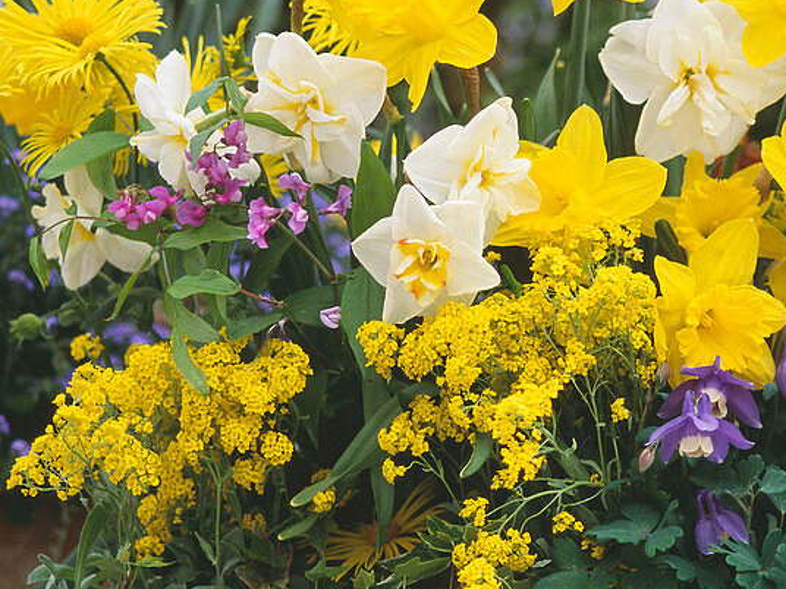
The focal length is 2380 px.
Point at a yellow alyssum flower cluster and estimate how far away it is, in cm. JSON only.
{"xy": [166, 430], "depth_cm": 114.8}
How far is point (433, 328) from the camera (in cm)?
107.2
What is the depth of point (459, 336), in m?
1.066
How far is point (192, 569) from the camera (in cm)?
115.6
